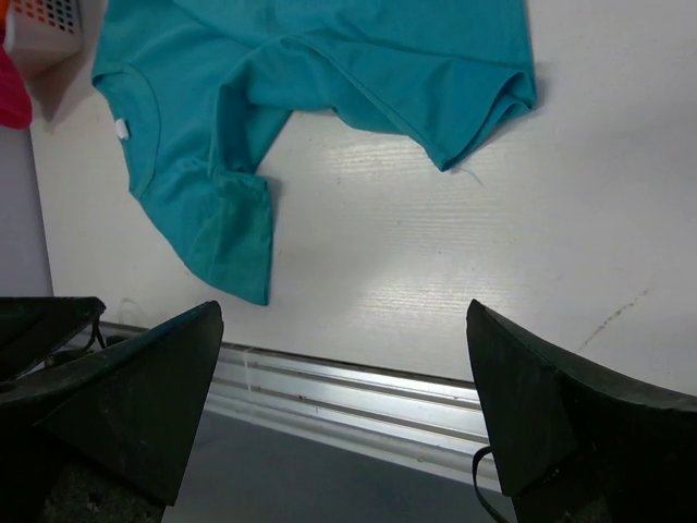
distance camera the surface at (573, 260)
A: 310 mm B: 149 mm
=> A
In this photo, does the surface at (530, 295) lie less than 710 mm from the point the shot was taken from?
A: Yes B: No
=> A
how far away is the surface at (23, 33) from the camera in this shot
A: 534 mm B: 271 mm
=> A
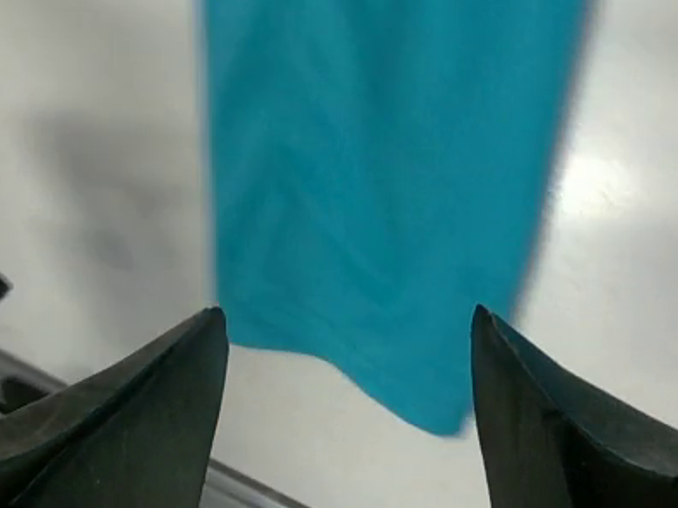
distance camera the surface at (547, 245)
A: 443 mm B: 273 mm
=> B
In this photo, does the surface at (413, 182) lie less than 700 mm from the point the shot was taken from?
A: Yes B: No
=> A
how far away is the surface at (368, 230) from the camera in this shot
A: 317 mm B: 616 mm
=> A
